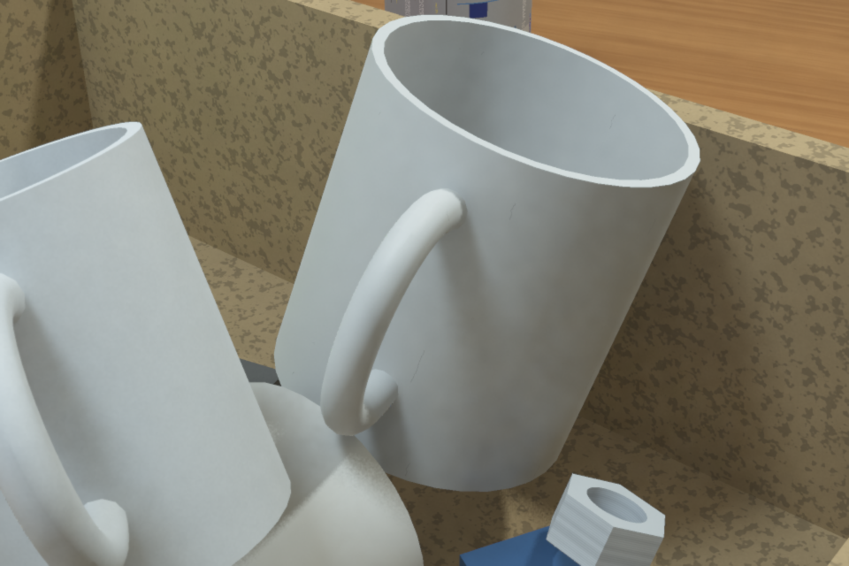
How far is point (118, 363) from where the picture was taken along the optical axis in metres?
0.244

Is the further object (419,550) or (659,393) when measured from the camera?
(659,393)

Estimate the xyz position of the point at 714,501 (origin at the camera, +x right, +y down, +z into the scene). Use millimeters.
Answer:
(89, 67, 409)

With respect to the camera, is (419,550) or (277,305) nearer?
(419,550)

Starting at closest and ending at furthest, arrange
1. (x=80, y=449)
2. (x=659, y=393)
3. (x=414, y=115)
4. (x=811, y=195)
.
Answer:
(x=80, y=449)
(x=414, y=115)
(x=811, y=195)
(x=659, y=393)

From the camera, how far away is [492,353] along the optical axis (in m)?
0.324

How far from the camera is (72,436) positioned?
0.795 feet

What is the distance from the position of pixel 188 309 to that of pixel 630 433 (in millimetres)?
213

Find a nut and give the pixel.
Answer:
[603,531]

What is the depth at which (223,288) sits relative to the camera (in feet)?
1.683

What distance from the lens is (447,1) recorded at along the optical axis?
579 millimetres

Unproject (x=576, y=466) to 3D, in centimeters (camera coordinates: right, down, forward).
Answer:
(4.8, 5.8, 42.4)

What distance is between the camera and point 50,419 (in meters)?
0.241

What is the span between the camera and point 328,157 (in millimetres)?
469

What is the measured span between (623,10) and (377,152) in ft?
1.544

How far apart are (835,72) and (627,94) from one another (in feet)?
1.165

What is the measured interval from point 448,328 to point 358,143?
5.0 centimetres

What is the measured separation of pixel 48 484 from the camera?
0.207 meters
